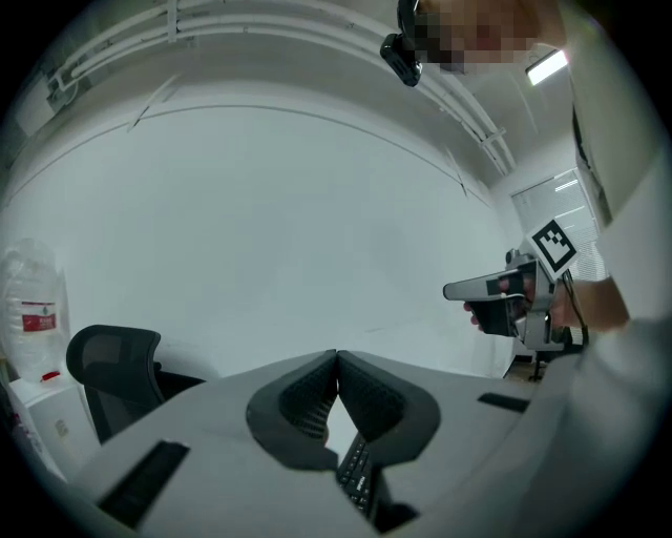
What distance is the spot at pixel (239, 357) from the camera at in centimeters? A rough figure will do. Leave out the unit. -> 39
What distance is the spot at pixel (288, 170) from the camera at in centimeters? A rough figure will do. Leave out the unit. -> 53
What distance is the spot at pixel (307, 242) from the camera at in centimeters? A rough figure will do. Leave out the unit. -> 51
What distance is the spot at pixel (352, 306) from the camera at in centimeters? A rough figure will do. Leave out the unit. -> 53
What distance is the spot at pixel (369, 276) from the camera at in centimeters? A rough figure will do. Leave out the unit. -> 58
